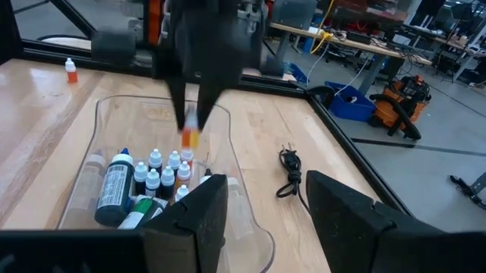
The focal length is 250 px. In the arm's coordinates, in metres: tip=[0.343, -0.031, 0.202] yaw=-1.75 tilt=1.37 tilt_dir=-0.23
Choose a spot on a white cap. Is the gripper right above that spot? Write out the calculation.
White cap: pixel (168, 178)
Spot straight below the gripper: below the picture
Offset right in the picture ≈ -0.076 m
Offset up in the picture ≈ 0.158 m
Picture right, in the arm's axes = (cos(yaw), sin(yaw)) = (cos(-1.75), sin(-1.75)) = (-0.178, -0.984)
Picture up, in the arm's axes = (-sin(yaw), cos(yaw)) = (0.984, -0.178)
Move = offset right × picture right + offset up × picture up = -0.076 × (-0.178, -0.984) + 0.158 × (0.984, -0.178) = (0.169, 0.047) m
Goal = tip + move = (0.343, -0.031) + (0.169, 0.047) = (0.512, 0.016) m
Distance to move = √(0.169² + 0.047²) = 0.175 m
Lined up (within 0.02 m)? 0.175 ≥ 0.02, so no
